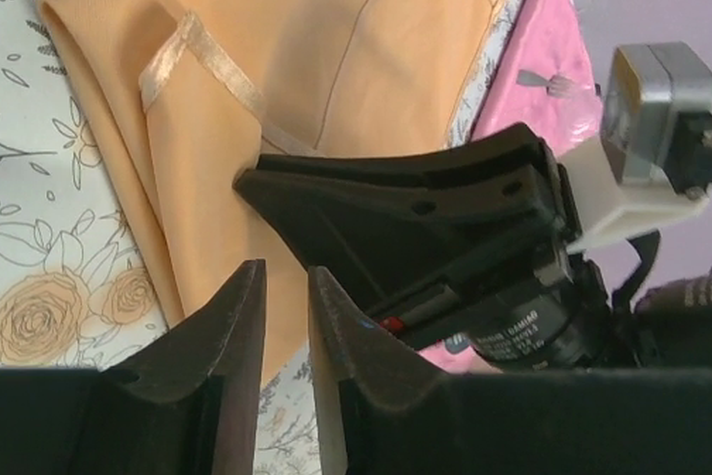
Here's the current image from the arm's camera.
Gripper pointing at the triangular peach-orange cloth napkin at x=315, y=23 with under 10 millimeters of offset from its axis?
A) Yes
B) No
B) No

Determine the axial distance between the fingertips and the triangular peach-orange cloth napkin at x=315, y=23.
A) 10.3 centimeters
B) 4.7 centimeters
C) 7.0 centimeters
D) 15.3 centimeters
D) 15.3 centimeters

